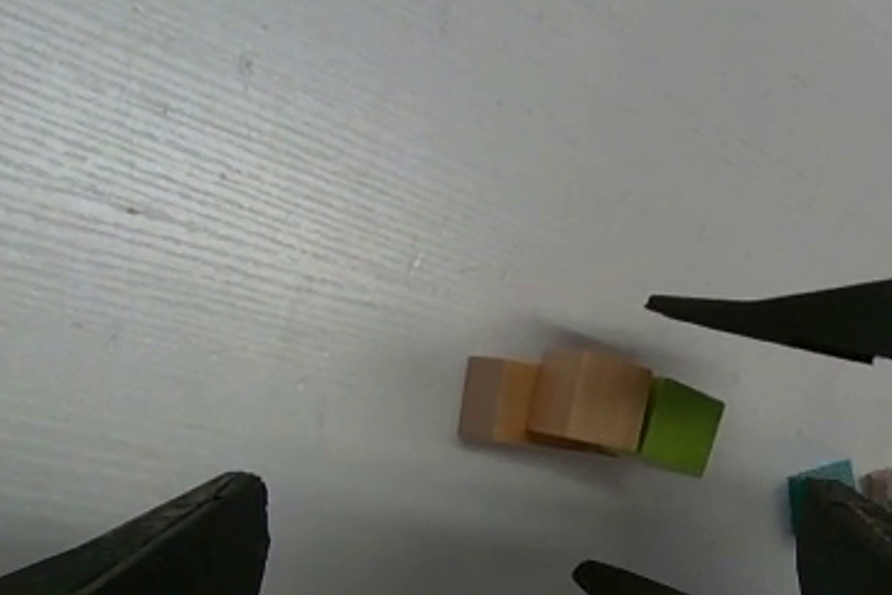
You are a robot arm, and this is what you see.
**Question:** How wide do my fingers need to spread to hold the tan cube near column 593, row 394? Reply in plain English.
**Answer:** The breadth of the tan cube near column 593, row 394 is about 3.4 centimetres.

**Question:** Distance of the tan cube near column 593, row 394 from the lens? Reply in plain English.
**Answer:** From the viewpoint of this photo, the tan cube near column 593, row 394 is 27.4 centimetres away.

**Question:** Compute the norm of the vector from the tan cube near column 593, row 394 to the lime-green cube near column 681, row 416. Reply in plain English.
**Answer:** Going straight from the tan cube near column 593, row 394 to the lime-green cube near column 681, row 416 covers 3.2 centimetres.

